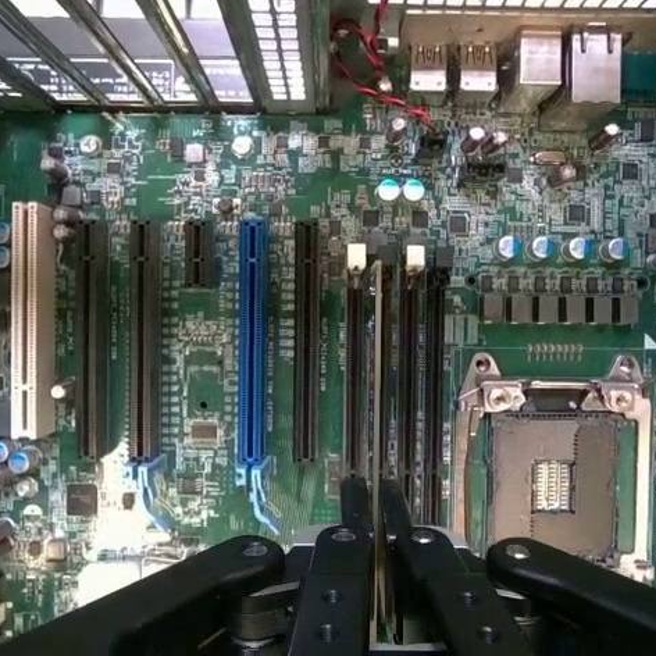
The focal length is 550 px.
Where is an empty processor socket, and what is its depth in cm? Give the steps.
Location: (553, 469)
Opposite edges: (488, 480), (615, 488)
Apparent size = sqrt((615 - 488)^2 + (488 - 480)^2) = 127 px
True size ≈ 4.9 cm
Distance = focal length * true size / apparent size = 550 * 4.9 / 127 = 21.2 cm
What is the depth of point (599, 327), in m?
0.211
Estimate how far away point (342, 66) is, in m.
0.194
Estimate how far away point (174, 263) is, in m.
0.211
